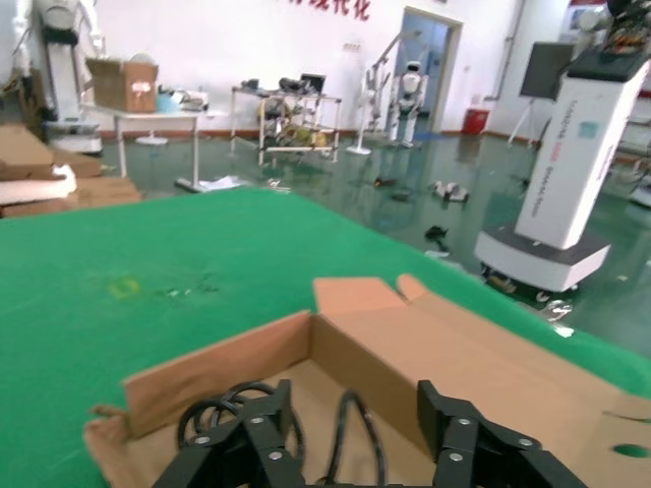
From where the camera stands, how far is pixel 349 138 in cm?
608.9

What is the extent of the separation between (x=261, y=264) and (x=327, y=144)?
471.4 cm

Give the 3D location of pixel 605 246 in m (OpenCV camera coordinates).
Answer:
(1.591, 0.001, 2.258)

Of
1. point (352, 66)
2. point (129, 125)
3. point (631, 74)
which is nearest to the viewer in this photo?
point (631, 74)

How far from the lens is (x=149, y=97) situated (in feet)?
8.227

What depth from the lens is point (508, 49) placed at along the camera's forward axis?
652.0 centimetres

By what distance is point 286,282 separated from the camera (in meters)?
0.543

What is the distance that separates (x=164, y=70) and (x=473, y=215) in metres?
3.666

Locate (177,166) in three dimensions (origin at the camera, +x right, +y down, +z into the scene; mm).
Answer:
(-1505, -804, 3980)

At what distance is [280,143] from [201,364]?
4868mm

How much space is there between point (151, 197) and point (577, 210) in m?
2.849

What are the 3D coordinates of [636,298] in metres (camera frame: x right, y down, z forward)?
(1.828, 0.308, 2.334)

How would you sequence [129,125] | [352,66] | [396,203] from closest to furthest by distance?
[396,203] → [129,125] → [352,66]

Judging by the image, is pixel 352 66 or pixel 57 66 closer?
pixel 57 66

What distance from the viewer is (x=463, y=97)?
21.492 ft

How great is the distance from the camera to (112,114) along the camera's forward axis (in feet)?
8.006

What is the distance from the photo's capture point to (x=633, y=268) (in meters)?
2.733

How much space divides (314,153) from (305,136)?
1.255 ft

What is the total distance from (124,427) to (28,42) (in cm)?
420.2

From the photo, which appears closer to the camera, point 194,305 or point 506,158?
point 194,305

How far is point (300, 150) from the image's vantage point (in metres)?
5.122

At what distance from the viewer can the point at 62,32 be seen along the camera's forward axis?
3279 millimetres

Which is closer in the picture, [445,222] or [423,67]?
[445,222]
